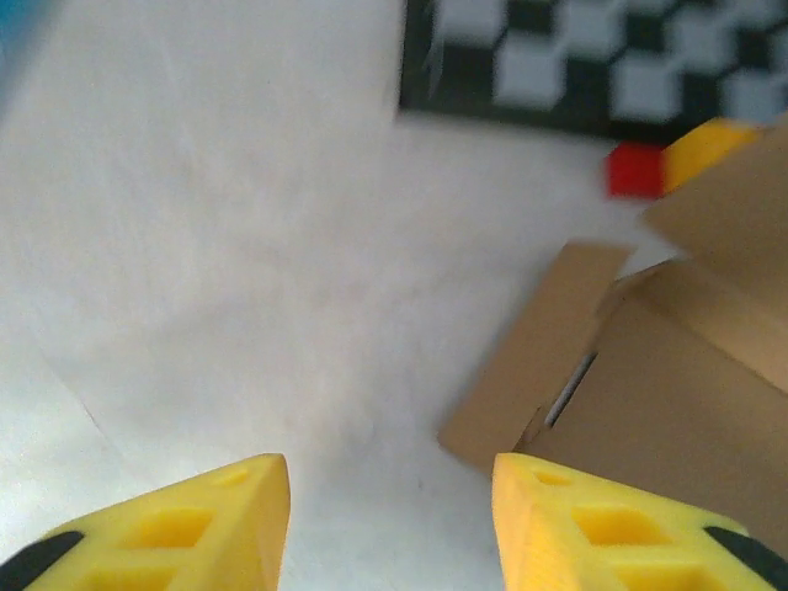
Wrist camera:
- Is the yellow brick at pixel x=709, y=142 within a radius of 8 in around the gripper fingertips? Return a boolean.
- false
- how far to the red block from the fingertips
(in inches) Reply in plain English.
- Estimated at 12.1 in.
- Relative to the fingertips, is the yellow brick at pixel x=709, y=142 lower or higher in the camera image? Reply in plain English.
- The yellow brick at pixel x=709, y=142 is higher in the camera image.
